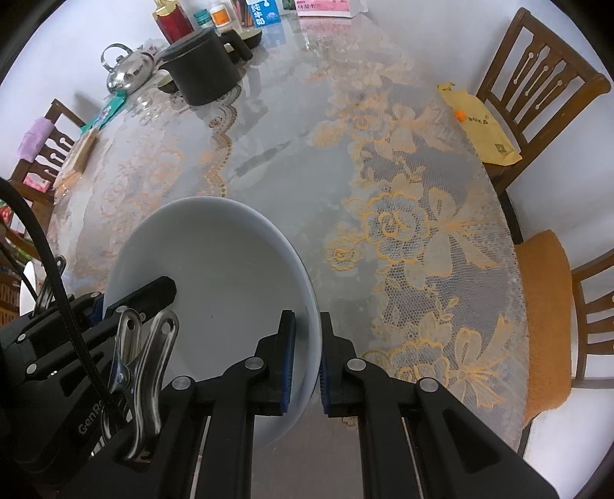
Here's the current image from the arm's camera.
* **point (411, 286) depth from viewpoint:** 164mm
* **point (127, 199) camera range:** 241mm
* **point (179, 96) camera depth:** 297mm
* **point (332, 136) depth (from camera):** 212mm
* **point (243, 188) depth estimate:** 209mm
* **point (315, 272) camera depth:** 178mm
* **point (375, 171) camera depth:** 194mm
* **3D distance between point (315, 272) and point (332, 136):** 137mm
